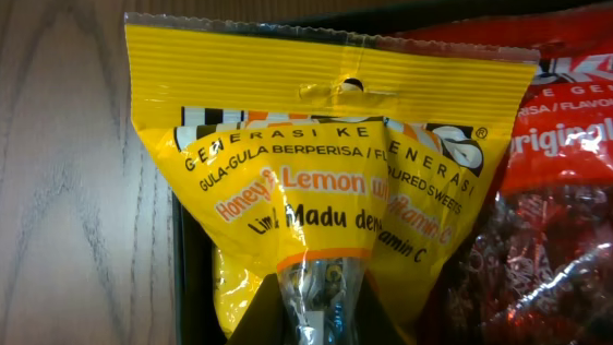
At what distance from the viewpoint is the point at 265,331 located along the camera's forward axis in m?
0.064

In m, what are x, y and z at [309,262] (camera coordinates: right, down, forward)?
(0.001, 0.019, 0.076)

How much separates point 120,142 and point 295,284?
0.162 metres

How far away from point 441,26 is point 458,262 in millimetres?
97

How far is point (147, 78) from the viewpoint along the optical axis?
0.098 metres

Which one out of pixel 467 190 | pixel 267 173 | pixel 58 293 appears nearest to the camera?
pixel 267 173

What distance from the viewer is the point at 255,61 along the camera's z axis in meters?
0.097

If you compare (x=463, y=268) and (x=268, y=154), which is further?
(x=463, y=268)

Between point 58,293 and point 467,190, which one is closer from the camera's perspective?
point 467,190

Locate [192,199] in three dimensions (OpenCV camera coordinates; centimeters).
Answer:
(-3.2, 0.7, 9.8)

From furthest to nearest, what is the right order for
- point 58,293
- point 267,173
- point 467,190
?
1. point 58,293
2. point 467,190
3. point 267,173

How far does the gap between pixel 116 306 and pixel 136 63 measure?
0.460ft

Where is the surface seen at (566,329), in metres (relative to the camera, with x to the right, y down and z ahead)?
(0.081, 0.049, 0.108)

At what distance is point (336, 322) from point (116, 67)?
19.9cm

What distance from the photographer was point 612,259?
0.108 meters

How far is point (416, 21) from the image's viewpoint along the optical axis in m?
0.148

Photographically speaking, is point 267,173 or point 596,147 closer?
point 267,173

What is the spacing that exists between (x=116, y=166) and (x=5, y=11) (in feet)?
0.428

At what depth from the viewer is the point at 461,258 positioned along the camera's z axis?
4.70 inches

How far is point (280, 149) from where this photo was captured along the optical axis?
0.295 feet

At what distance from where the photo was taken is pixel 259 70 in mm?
97

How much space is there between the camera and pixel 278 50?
0.315ft

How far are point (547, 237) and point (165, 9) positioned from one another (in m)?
0.217
